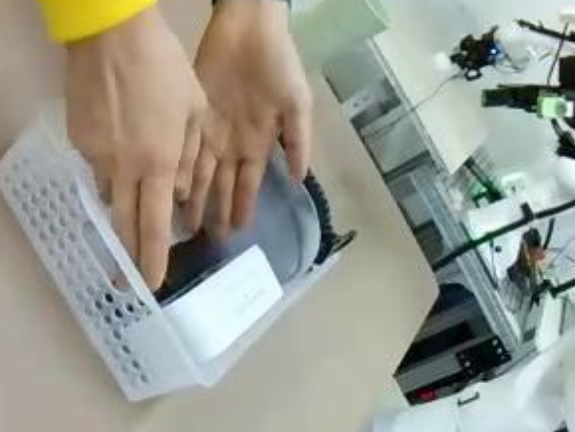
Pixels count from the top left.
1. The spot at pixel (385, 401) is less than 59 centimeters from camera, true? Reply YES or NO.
NO
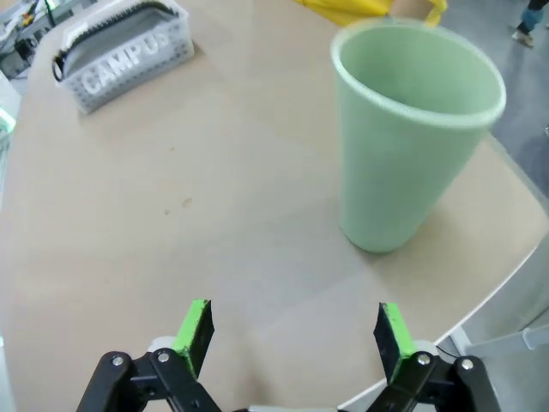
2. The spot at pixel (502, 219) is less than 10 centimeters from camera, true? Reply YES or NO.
NO
